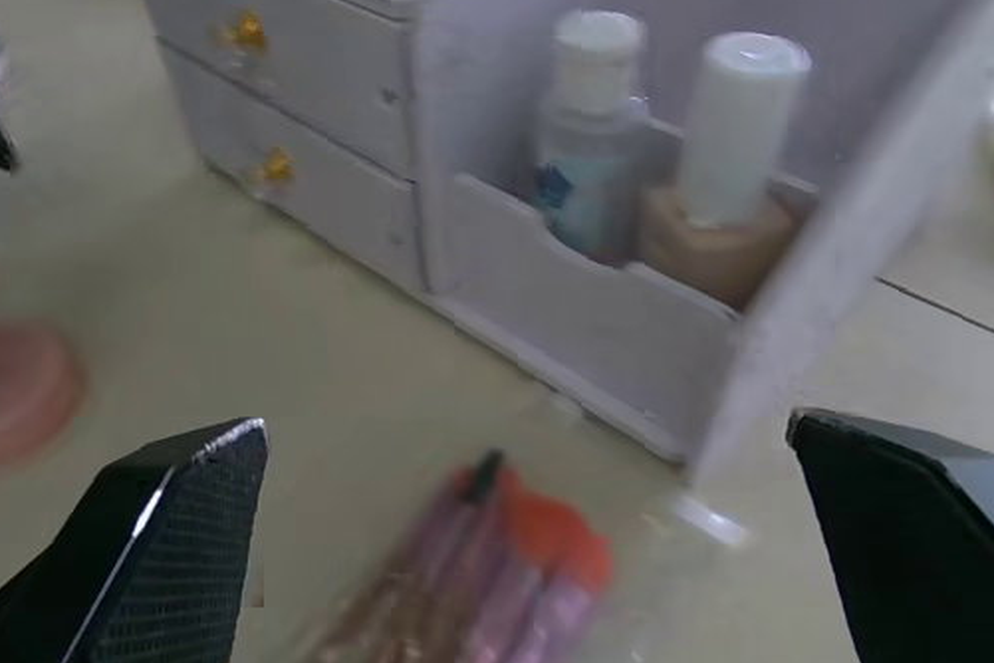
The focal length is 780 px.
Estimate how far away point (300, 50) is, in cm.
25.8
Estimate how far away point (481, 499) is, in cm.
23.8
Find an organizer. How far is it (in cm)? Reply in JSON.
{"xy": [385, 32], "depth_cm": 22.2}
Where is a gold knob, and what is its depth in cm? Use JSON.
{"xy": [248, 32], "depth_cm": 26.7}
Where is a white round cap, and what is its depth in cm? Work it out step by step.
Location: (598, 42)
Opposite edges: (595, 114), (601, 13)
Span in the image = √((601 - 595)² + (114 - 13)²) = 101 px
True span ≈ 2.7 cm
Depth = focal length × true span / span in the image = 780 × 2.7 / 101 = 20.9 cm
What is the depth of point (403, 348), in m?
0.288
